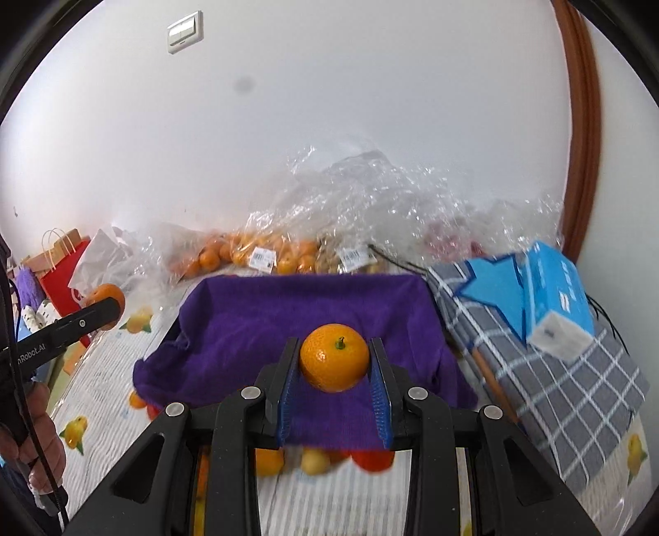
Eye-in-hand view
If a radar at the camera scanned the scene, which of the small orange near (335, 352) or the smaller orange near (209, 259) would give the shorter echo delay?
the small orange
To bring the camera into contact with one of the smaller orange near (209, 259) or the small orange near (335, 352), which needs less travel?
the small orange
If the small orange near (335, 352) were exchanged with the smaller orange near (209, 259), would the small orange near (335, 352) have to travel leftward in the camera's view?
yes
